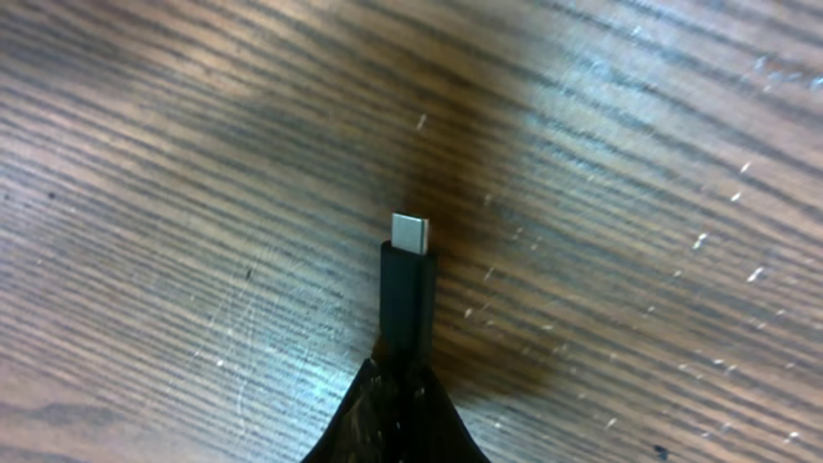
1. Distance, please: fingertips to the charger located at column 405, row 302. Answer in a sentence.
The charger located at column 405, row 302 is located 21 mm from the end effector's fingertips.
